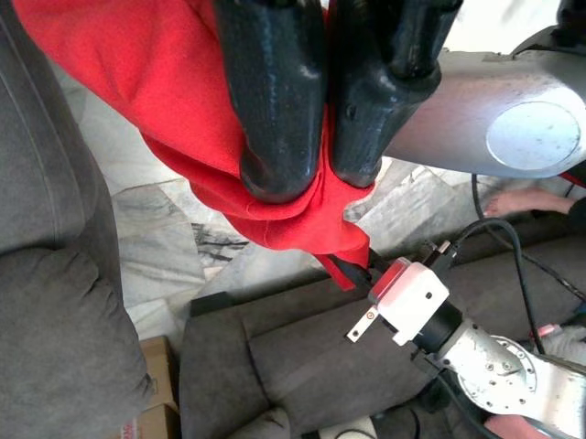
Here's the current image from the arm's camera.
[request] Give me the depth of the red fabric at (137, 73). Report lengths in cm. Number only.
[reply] 8.7
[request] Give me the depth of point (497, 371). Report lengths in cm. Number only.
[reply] 25.6
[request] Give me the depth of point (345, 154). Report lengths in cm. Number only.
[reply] 7.1
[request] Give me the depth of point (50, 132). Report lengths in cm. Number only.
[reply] 40.3
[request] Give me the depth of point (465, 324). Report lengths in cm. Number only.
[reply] 26.4
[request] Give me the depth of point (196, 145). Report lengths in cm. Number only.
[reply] 9.2
